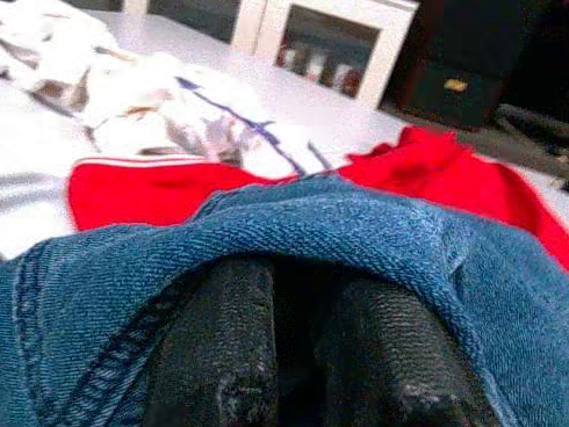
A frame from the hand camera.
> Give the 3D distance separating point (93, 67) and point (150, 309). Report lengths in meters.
Roughly 0.449m in a straight line.
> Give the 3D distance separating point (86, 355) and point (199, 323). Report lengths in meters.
Roughly 0.031m in a straight line.
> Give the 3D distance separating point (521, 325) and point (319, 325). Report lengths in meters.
Roughly 0.046m in a straight line.
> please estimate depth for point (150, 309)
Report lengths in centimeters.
Approximately 7.8cm.
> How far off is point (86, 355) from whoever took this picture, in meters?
Maybe 0.082m.
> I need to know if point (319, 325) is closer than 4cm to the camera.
No
